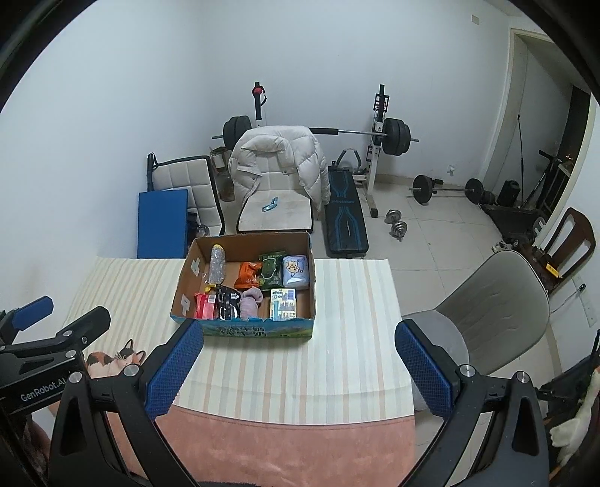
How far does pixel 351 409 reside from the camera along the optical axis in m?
0.420

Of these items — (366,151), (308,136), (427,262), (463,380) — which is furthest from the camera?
(366,151)

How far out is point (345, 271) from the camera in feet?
2.196

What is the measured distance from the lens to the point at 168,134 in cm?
117.4

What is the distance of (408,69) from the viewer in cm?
134.0

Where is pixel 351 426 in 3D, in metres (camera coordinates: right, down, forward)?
(0.117, 0.381, 0.392)

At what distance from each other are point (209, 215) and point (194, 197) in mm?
137

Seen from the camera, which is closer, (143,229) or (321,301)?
(321,301)

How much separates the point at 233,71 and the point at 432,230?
87.29 inches

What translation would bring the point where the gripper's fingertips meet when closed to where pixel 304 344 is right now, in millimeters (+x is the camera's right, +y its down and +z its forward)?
(13, 182, 396)

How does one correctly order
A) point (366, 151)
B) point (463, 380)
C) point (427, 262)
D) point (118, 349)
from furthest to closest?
point (366, 151)
point (427, 262)
point (118, 349)
point (463, 380)

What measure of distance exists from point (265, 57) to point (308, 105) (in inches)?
23.03

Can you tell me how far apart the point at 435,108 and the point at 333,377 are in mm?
2314

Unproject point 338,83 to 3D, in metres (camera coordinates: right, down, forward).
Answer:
(0.336, -1.431, 1.537)

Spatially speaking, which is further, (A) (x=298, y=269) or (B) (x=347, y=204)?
(B) (x=347, y=204)

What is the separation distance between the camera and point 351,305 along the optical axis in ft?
1.959

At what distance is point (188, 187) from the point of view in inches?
44.23

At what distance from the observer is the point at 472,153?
1.824 meters

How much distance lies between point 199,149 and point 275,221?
1001 mm

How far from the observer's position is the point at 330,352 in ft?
1.685

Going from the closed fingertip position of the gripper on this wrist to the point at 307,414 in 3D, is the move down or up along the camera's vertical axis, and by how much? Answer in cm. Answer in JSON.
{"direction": "down", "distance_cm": 31.6}

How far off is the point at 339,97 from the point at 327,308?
6.018ft

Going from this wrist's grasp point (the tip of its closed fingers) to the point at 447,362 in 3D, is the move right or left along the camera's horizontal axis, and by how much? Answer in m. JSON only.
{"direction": "right", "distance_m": 0.059}

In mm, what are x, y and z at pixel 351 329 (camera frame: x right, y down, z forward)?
(134, 194, 551)

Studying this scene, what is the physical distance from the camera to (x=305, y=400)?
0.438 metres

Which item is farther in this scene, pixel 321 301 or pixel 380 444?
pixel 321 301

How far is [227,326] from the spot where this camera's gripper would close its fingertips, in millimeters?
402
